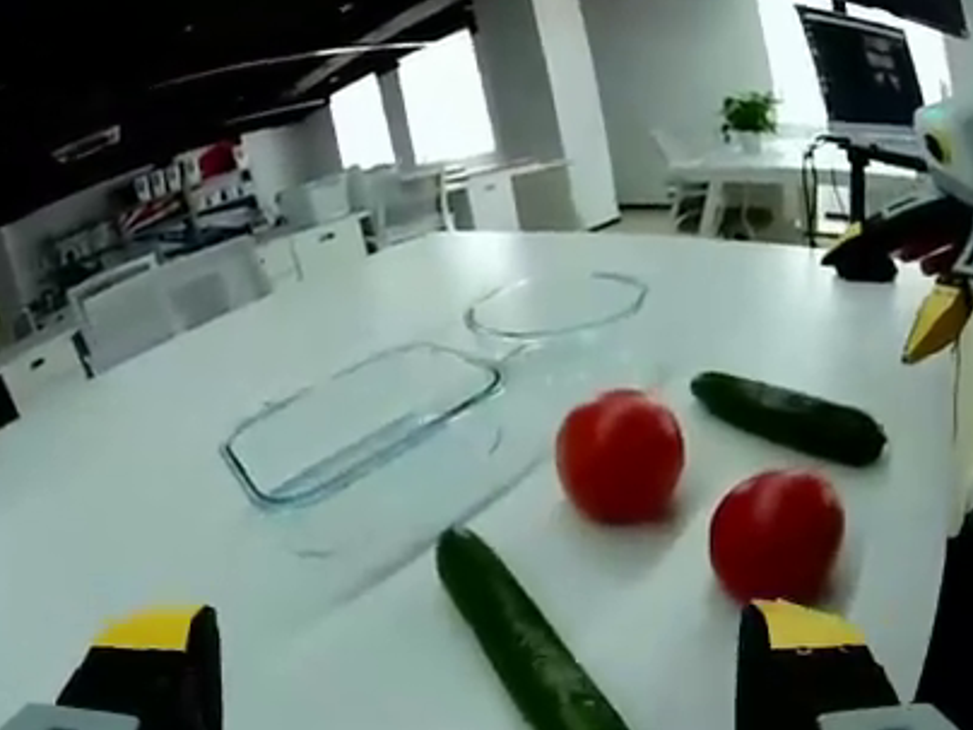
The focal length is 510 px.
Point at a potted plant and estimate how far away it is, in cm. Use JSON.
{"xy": [745, 112], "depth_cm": 222.9}
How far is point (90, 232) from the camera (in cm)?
552.2
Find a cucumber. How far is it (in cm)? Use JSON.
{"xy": [569, 714], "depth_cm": 15.3}
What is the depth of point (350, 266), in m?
1.187
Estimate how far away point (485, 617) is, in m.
0.204
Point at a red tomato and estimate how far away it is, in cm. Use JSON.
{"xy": [617, 444], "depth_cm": 25.7}
